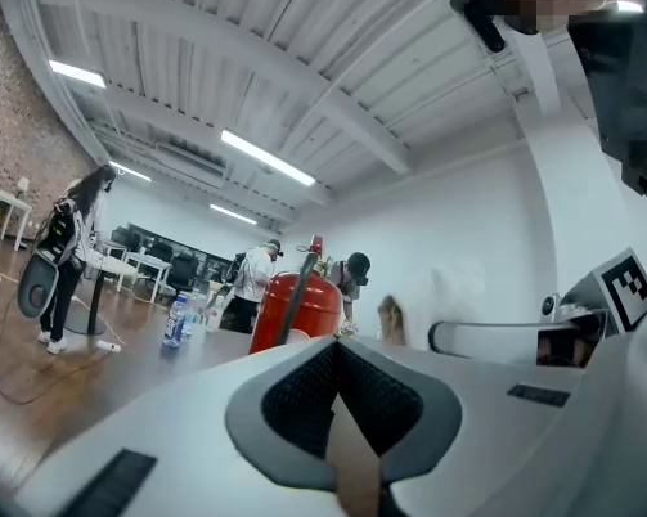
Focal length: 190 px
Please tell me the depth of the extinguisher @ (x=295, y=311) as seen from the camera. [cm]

about 24cm

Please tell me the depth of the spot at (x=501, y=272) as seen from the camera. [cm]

about 128cm

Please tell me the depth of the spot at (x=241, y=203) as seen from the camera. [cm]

about 447cm

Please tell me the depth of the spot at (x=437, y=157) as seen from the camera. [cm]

about 184cm

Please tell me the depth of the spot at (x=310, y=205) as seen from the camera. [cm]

about 443cm

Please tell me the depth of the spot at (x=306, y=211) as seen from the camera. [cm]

about 453cm

